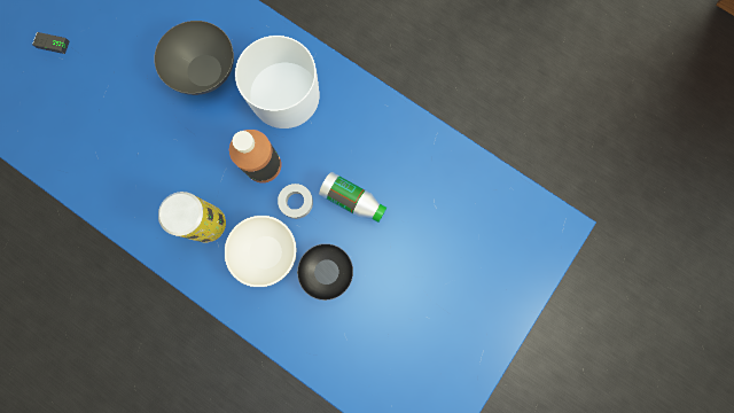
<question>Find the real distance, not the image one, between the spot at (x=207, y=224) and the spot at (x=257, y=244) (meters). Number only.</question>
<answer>0.107</answer>
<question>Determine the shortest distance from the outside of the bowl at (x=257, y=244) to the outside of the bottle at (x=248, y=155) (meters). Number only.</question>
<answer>0.066</answer>
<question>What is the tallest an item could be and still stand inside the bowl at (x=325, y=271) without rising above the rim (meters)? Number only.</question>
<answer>0.027</answer>
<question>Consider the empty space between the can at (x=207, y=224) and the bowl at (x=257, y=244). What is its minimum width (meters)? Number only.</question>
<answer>0.024</answer>
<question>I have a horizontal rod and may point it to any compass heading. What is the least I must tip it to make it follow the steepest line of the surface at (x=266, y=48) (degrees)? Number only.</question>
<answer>89</answer>
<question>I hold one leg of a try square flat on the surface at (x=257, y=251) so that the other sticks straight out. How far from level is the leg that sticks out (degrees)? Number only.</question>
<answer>90</answer>
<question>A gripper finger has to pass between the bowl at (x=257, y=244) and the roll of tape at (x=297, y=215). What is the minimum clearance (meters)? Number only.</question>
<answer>0.020</answer>
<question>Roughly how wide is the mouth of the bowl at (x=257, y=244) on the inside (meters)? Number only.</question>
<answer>0.111</answer>
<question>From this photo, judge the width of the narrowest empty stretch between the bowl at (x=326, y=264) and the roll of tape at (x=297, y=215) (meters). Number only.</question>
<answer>0.058</answer>
